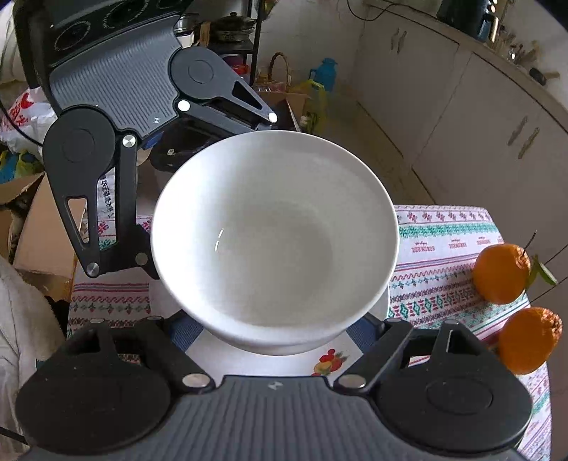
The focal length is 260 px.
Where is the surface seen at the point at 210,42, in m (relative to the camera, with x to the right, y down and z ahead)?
(-0.330, -1.020, 1.032)

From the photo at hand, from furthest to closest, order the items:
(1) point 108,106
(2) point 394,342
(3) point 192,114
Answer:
(3) point 192,114 > (1) point 108,106 > (2) point 394,342

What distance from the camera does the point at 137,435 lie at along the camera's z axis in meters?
0.034

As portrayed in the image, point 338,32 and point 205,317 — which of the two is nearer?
point 205,317

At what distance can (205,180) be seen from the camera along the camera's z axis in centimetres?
12.8

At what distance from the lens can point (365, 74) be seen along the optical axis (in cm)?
131.7

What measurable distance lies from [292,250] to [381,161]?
1357 millimetres

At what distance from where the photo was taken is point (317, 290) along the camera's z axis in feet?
0.418

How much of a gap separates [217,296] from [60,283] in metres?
0.518

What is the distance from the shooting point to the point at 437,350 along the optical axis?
0.210 ft

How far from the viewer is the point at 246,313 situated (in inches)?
4.78

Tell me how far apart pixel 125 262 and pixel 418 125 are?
1.310 metres

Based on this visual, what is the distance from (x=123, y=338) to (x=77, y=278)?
18.0cm

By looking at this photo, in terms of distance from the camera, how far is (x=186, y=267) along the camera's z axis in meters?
0.116

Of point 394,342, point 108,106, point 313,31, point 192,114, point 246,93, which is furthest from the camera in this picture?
point 313,31

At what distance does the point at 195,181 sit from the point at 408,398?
12.2 cm

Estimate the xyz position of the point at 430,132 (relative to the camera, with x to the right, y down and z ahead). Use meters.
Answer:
(0.697, -0.500, 0.966)

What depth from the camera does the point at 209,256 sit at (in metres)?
0.135

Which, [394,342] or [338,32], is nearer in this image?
[394,342]

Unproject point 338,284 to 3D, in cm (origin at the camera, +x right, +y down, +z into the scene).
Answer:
(3.0, 1.9, 12.1)

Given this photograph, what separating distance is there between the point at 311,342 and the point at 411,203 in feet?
4.155

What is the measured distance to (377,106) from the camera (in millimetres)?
1290

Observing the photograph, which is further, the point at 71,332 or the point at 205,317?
the point at 71,332
